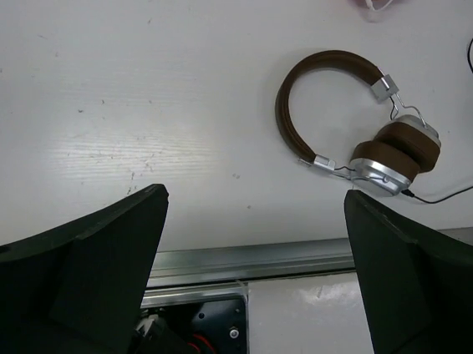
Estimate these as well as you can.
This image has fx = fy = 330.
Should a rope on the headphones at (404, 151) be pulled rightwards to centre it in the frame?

no

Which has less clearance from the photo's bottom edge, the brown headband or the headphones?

the headphones

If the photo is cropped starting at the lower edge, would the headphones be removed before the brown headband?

yes

